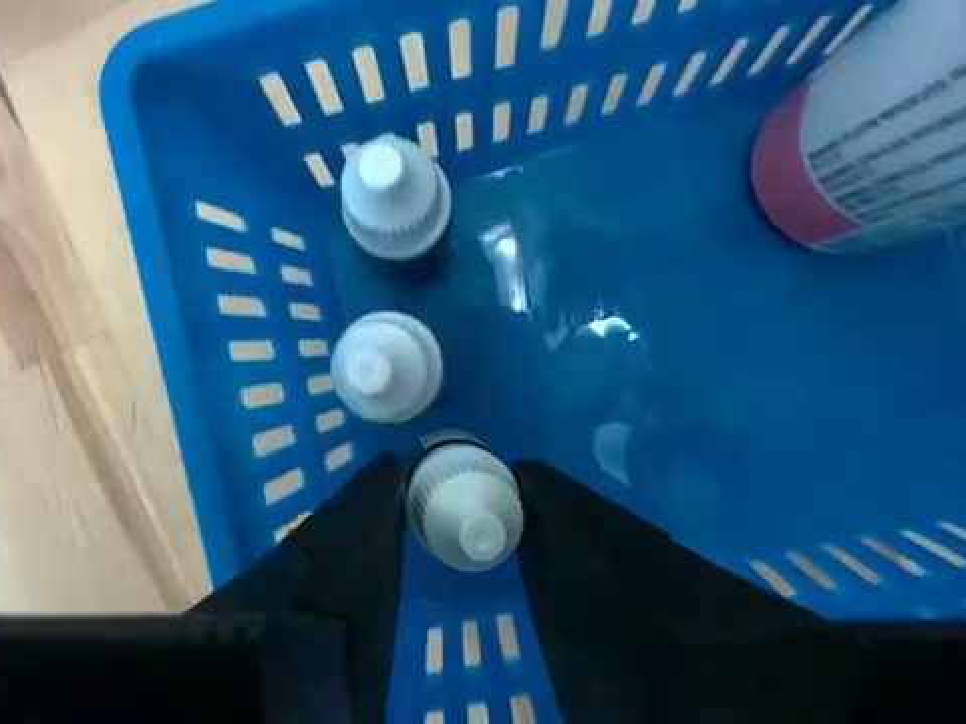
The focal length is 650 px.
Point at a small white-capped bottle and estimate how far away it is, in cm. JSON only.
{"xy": [397, 198], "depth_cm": 8.9}
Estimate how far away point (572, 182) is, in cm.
13.3
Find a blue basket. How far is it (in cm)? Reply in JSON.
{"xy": [818, 379], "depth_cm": 13.0}
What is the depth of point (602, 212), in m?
0.132
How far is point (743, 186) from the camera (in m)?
0.130
